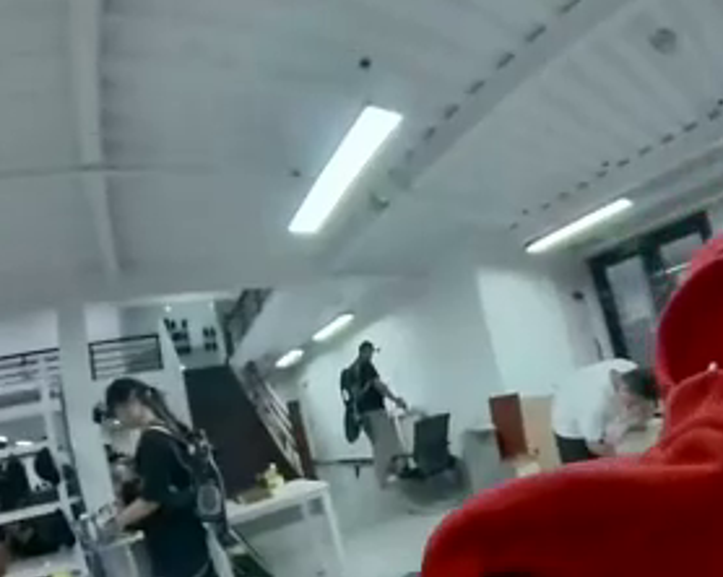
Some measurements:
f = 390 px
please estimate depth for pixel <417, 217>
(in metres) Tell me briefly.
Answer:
From where the picture was taken, pixel <417, 217> is about 3.78 m away.
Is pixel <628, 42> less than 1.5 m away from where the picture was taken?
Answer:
no
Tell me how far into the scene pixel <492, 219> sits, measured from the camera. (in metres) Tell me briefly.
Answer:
Measured from the camera, pixel <492, 219> is 4.11 m away.
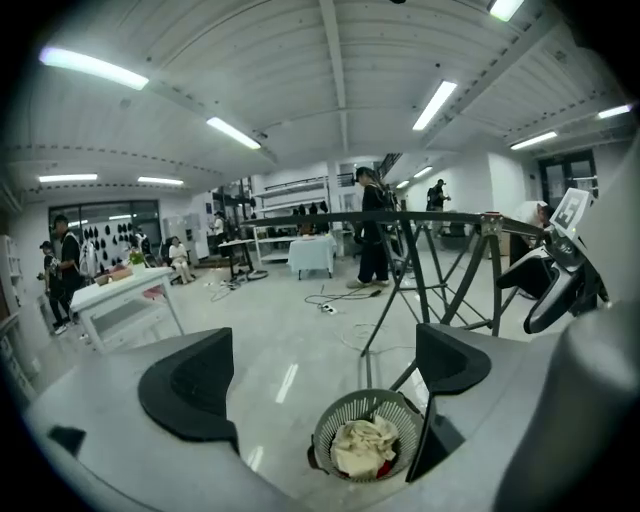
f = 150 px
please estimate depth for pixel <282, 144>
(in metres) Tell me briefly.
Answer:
From where the picture was taken, pixel <282, 144> is about 2.95 m away.
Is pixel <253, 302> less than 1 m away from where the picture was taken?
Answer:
no
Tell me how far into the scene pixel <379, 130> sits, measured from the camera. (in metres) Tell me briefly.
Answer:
Measured from the camera, pixel <379, 130> is 2.61 m away.
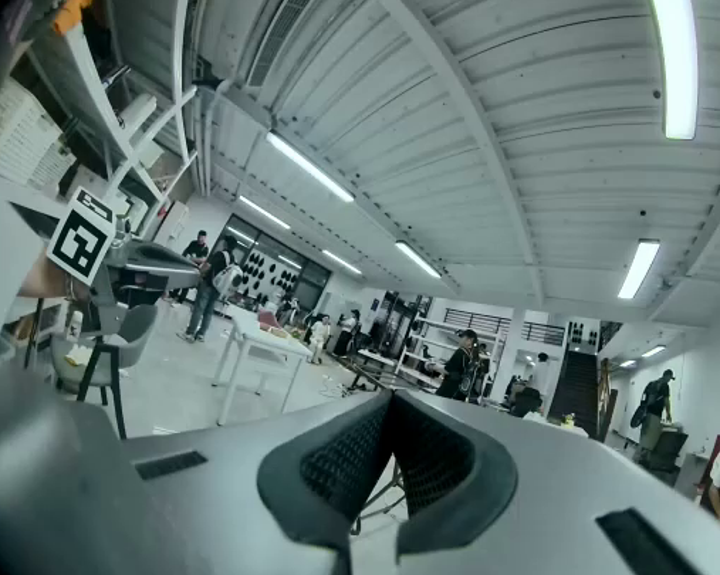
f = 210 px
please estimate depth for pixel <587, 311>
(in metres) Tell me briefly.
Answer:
From where the picture was taken, pixel <587, 311> is about 2.48 m away.
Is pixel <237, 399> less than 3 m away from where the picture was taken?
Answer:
yes
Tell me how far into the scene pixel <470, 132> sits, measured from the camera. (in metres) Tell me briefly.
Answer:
Measured from the camera, pixel <470, 132> is 1.38 m away.
